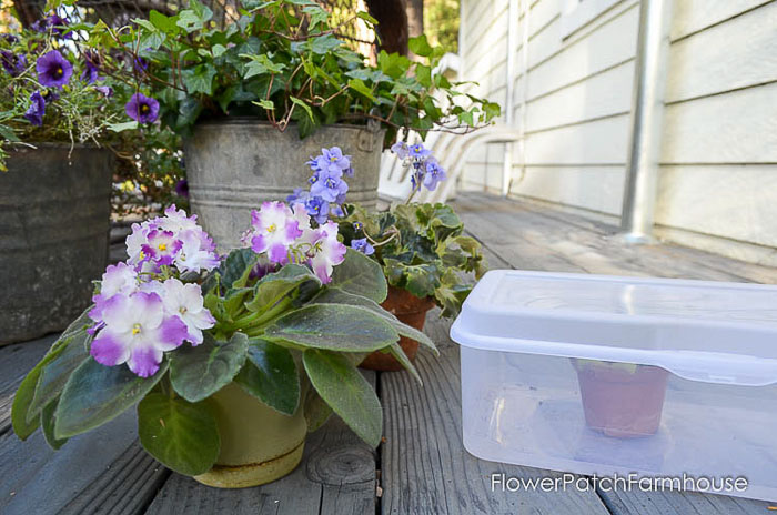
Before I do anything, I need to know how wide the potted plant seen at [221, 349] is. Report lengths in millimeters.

Close to 332mm.

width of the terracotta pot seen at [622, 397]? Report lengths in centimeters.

Around 7.3cm across.

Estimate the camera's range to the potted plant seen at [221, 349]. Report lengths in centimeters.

Approximately 61.0cm.

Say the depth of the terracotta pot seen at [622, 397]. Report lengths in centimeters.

The terracotta pot seen at [622, 397] sits about 70.6cm away.

